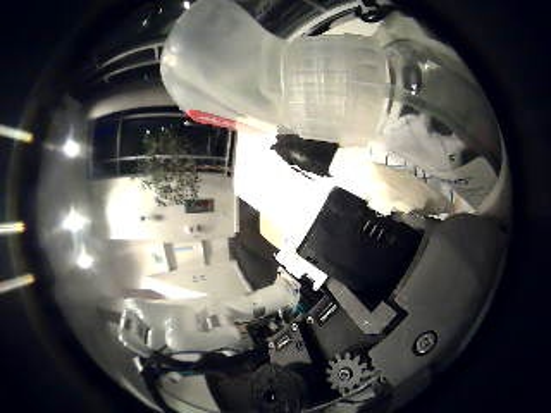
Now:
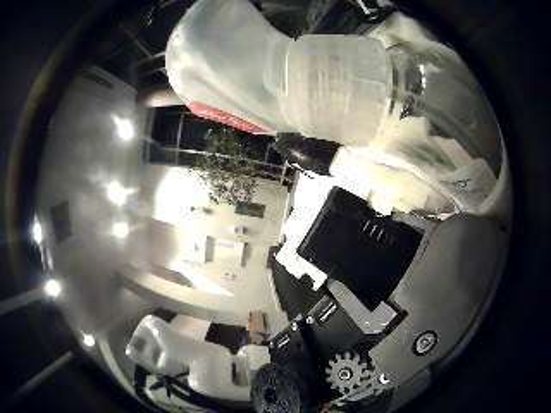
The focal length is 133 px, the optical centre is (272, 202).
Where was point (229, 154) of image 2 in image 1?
[169, 153]
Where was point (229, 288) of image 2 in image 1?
[201, 289]
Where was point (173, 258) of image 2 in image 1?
[139, 277]
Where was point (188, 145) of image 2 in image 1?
[128, 152]
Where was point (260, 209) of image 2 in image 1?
[209, 203]
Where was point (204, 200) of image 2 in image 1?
[152, 206]
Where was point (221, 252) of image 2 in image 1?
[182, 256]
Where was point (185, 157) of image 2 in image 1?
[126, 165]
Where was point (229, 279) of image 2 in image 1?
[198, 281]
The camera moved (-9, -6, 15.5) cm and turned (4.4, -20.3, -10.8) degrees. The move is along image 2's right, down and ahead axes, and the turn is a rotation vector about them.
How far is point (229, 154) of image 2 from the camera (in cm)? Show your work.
Same point in image 1: (169, 153)
Lens distortion: too large to triangulate
Estimated depth ≈ 205.4 cm
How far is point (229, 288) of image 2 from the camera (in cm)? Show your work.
Same point in image 1: (201, 289)
Lens distortion: too large to triangulate
Estimated depth ≈ 306.5 cm
